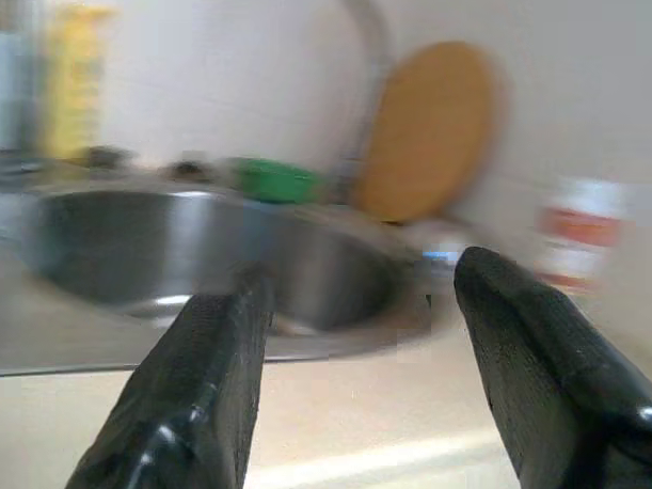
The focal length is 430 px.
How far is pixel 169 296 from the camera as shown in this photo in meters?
0.582

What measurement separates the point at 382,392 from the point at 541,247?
24.7 centimetres

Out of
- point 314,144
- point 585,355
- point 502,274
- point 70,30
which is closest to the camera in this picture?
point 585,355

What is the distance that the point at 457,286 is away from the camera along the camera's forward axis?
10.2 cm

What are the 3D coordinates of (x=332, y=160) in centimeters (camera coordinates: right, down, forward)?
(1.2, -15.6, 80.4)

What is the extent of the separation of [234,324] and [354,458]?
0.532 feet

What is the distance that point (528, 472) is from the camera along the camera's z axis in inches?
2.73

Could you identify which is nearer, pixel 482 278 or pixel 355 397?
pixel 482 278

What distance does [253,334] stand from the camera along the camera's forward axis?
7.7 cm

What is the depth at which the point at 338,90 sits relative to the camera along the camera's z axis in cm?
77.1

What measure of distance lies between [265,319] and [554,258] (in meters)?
0.379

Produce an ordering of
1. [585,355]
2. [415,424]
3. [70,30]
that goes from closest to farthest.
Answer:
[585,355], [415,424], [70,30]

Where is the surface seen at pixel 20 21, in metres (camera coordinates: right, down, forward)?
(-0.380, -0.277, 0.537)

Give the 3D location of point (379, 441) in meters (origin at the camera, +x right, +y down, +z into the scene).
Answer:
(0.027, 0.098, 0.216)

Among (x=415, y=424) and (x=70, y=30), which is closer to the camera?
(x=415, y=424)

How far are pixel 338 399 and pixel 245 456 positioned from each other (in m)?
0.173

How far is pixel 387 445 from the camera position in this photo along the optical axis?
0.215m

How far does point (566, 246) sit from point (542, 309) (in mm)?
368

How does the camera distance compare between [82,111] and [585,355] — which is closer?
[585,355]

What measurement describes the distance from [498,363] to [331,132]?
2.448ft

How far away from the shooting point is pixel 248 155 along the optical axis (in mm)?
744

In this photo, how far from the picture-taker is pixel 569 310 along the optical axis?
0.227 ft

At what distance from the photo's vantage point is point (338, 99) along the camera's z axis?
2.546 ft
